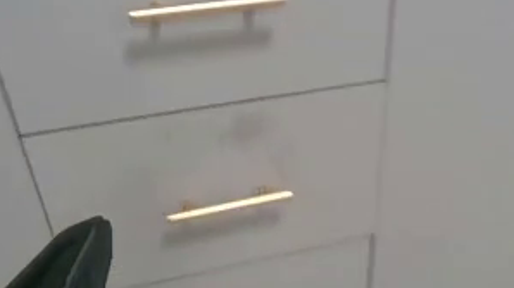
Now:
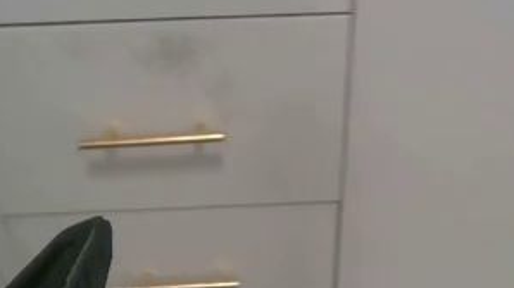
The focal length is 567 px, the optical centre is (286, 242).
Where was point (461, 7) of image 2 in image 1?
[461, 72]
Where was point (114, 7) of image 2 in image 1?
[203, 99]
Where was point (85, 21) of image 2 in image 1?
[177, 112]
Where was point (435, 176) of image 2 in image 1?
[442, 206]
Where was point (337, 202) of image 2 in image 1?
[370, 236]
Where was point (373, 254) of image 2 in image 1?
[394, 279]
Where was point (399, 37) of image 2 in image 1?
[418, 99]
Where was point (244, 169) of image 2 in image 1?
[296, 221]
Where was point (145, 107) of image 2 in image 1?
[220, 179]
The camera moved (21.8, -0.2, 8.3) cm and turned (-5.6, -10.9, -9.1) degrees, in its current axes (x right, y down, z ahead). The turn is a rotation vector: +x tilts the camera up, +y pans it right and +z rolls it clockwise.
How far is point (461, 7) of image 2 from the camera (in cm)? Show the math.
Match in image 1: (461, 72)
Lens distortion: small
Without the rotation = (461, 72) rotated by (5.6, 10.9, 9.1) degrees = (630, 35)
Shift in x = 630 − 461 = 169 px
Pixels from centre = 630 − 286 = 344 px
Depth = (focal length × move right − pixels from centre × move ahead) / shift = (567 × 21.8 − 344 × 8.3) / 169 = (12360.6 − 2855.2) / 169 = 9505.4 / 169 = 56.2 cm
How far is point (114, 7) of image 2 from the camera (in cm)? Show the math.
Match in image 1: (203, 99)
Lens distortion: small
Without the rotation = (203, 99) rotated by (5.6, 10.9, 9.1) degrees = (339, 36)
Shift in x = 339 − 114 = 225 px
Pixels from centre = 339 − 286 = 53 px
Depth = (focal length × move right − pixels from centre × move ahead) / shift = (567 × 21.8 − 53 × 8.3) / 225 = (12360.6 − 439.9) / 225 = 11920.7 / 225 = 53.0 cm
